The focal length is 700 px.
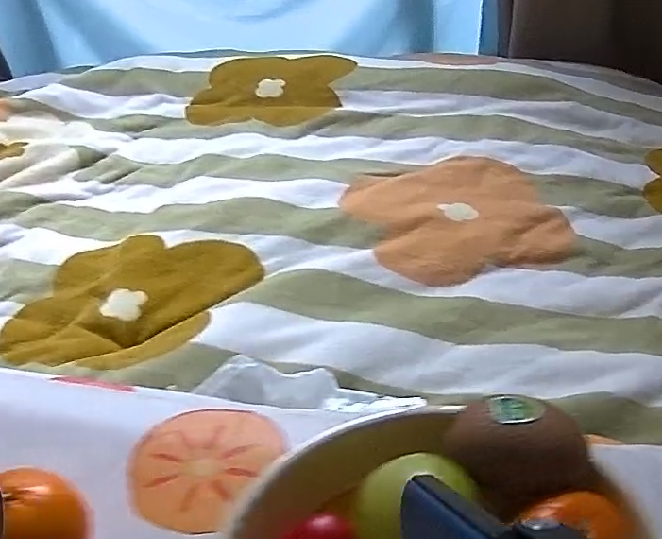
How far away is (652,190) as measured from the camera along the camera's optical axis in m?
0.892

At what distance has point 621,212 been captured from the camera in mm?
857

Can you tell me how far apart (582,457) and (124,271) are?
62.0 centimetres

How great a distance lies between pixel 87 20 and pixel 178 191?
34.06 inches

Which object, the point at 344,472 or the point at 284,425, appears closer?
the point at 344,472

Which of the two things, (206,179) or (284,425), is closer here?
(284,425)

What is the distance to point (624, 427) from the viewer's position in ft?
1.887

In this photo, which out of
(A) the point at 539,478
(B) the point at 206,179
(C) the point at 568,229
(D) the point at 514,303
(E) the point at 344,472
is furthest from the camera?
(B) the point at 206,179

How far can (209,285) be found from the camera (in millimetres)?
759

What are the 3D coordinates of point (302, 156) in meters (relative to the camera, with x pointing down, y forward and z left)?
(-0.158, 0.985, 0.037)

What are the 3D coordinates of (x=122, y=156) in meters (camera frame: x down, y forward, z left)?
(-0.177, 1.042, 0.316)

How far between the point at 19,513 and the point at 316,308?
470 mm

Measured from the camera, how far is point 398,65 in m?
1.183

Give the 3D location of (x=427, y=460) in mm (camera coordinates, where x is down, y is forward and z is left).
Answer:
(78, 285, -42)

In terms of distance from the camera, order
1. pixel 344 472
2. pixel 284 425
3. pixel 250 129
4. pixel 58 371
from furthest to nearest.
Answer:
pixel 250 129, pixel 58 371, pixel 284 425, pixel 344 472

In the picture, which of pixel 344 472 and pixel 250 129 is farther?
pixel 250 129

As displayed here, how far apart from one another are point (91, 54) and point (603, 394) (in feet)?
4.684

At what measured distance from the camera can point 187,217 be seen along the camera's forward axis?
0.874 meters

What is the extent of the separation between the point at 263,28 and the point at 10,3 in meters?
0.631

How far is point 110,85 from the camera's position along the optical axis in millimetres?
1230

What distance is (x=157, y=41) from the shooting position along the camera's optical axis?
1.560 metres

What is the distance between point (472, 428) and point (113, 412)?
8.01 inches

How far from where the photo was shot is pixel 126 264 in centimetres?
80.5
